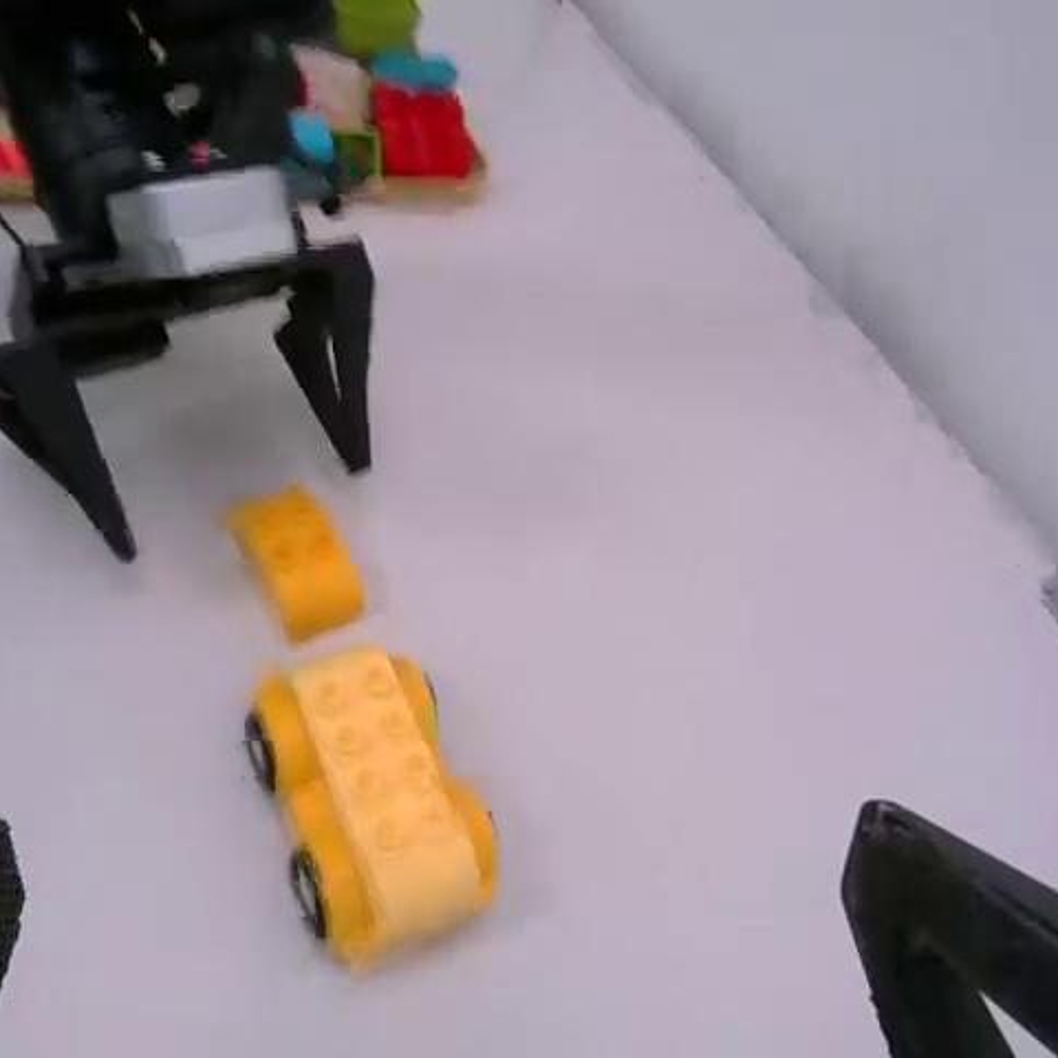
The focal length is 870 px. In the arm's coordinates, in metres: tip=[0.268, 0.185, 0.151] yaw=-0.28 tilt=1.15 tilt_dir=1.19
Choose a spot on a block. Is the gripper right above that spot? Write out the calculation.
Block: at (300, 563)
Spot straight below the gripper: below the image
Gap right in the image: about -0.013 m
Gap up in the image: about 0.165 m
Image right, in the arm's axes = (cos(yaw), sin(yaw)) = (cos(-0.28), sin(-0.28)) = (0.961, -0.276)
Image up, in the arm's axes = (-sin(yaw), cos(yaw)) = (0.276, 0.961)
Move = gap right * image right + gap up * image up = -0.013 * (0.961, -0.276) + 0.165 * (0.276, 0.961) = (0.033, 0.162) m
Target = tip + move = (0.268, 0.185) + (0.033, 0.162) = (0.301, 0.347) m
Distance to move = sqrt(0.033^2 + 0.162^2) = 0.165 m
Lined up (within 0.02 m)? 0.165 >= 0.02, so no
